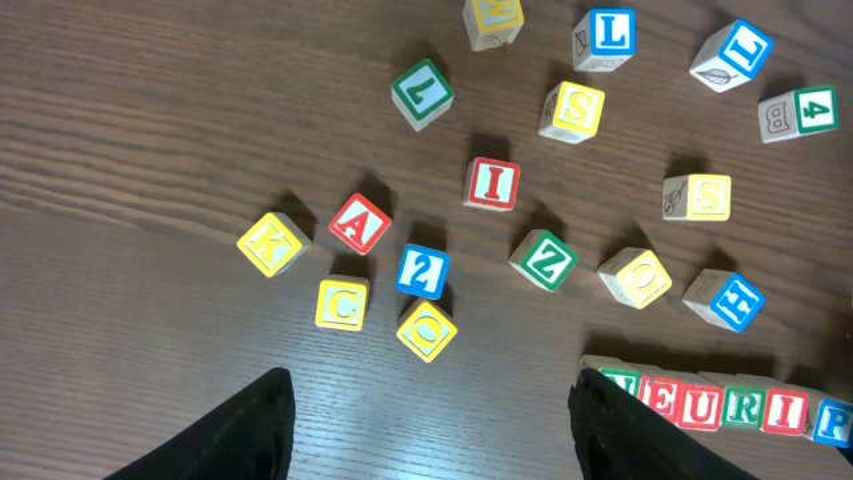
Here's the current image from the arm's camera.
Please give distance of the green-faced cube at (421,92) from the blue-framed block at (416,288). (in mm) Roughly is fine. ~124 millimetres
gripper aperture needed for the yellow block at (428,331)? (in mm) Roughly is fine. ~33 millimetres
